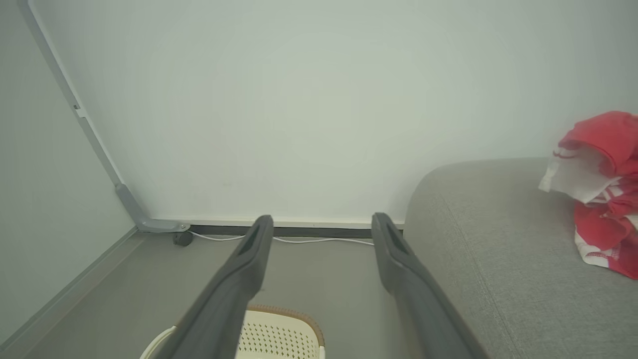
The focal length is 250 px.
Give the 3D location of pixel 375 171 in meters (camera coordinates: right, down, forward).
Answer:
(0.173, -0.081, 0.721)

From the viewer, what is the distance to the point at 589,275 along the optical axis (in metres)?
0.228

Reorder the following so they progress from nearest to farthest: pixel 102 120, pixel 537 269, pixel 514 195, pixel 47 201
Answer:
pixel 537 269
pixel 514 195
pixel 47 201
pixel 102 120

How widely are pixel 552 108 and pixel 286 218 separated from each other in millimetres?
785

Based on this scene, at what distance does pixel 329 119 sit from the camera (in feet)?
2.153

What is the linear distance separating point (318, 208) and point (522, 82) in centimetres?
61.9

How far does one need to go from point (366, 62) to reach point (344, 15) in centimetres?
10.5

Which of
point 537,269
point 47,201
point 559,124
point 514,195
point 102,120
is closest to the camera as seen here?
point 537,269

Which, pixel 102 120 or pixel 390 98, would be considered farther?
pixel 102 120

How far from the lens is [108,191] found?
0.827m

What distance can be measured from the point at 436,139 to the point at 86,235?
1081 millimetres

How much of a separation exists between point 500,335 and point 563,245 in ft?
0.438

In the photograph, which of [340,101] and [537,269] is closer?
[537,269]

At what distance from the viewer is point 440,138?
63.8 centimetres

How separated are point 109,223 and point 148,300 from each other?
1.062ft

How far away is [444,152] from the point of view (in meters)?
0.658

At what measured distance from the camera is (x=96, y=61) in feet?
2.163

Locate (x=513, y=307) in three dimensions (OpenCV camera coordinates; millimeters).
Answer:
(195, 107, 235)

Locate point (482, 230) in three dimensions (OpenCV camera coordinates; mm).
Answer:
(223, 42, 325)

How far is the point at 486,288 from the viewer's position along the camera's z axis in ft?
0.869

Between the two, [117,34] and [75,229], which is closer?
[117,34]

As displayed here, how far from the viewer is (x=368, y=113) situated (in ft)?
2.072

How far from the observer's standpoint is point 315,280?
72.6cm
